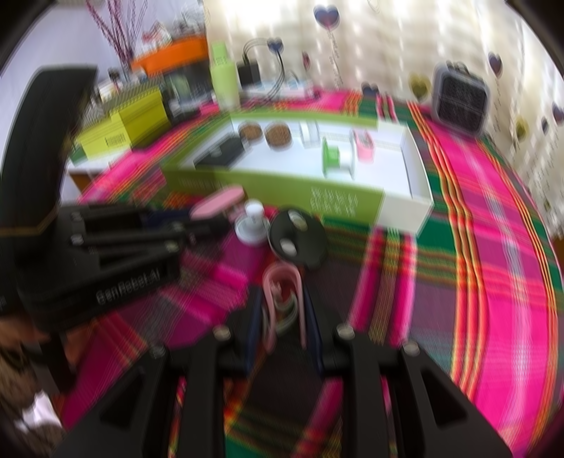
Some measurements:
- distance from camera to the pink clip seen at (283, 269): 12.1 cm
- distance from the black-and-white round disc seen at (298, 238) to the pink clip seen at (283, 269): 2.4 cm
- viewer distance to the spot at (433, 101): 26.7 cm
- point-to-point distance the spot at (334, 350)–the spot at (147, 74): 76.6 cm
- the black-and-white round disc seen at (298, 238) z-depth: 13.5 cm
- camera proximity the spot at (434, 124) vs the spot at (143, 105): The spot at (434, 124)
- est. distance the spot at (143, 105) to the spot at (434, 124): 61.6 cm
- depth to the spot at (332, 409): 8.2 cm
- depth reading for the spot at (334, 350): 7.1 cm
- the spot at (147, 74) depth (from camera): 42.5 cm
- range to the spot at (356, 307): 11.8 cm
